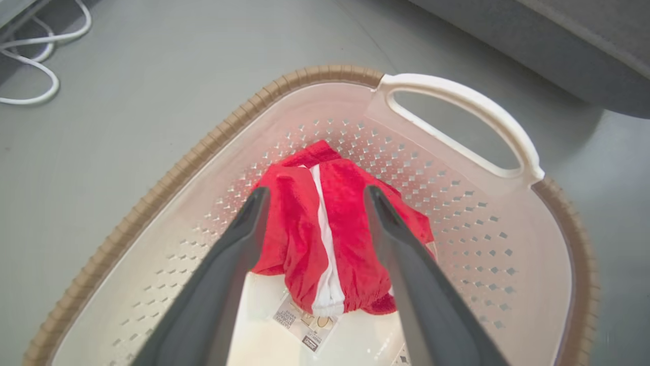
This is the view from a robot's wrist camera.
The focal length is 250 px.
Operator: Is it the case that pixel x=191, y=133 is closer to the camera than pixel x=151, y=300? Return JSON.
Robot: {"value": false}
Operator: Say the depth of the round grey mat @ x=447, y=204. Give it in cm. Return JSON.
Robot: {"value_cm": null}
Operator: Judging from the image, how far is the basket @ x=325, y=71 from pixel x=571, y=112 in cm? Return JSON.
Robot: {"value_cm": 38.1}
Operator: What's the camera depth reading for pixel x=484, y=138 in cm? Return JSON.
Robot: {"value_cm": 32.1}
